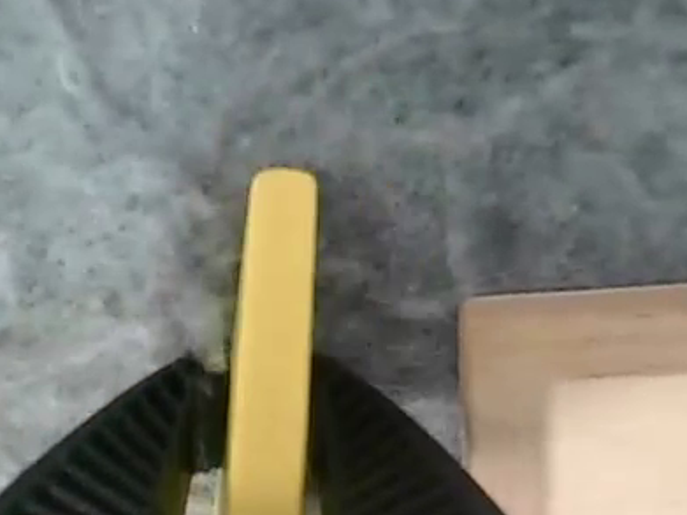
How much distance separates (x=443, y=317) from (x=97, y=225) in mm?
53

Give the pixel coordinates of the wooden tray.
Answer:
[640,334]

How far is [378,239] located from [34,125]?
0.170ft

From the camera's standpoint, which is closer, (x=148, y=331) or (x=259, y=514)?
(x=259, y=514)

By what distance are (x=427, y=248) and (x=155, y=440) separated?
0.046 metres

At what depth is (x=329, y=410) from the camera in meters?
0.109

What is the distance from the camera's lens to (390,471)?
99 millimetres

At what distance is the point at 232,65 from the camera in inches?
4.18

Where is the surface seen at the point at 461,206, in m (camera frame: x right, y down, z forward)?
(0.016, -0.007, 0.112)

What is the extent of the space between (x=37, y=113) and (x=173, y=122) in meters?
0.020

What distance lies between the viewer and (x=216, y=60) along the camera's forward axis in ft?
0.348

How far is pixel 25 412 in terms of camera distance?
128 millimetres

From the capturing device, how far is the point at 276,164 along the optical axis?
111mm

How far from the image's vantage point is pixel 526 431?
0.121 metres

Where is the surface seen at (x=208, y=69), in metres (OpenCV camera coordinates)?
(-0.018, -0.026, 0.107)

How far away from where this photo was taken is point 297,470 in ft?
0.319

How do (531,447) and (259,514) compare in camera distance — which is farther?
(531,447)
